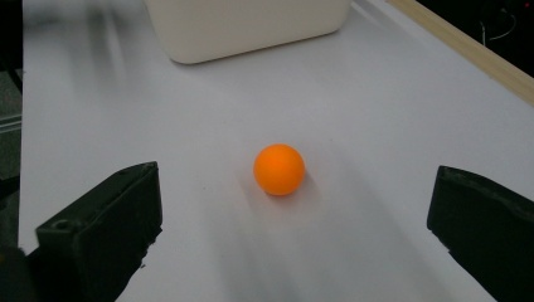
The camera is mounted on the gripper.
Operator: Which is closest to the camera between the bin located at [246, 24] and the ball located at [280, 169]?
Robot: Looks like the ball.
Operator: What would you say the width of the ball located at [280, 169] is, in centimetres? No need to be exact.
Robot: Probably around 4 cm.
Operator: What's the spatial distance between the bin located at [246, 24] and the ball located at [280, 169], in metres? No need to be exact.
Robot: I get 0.18 m.
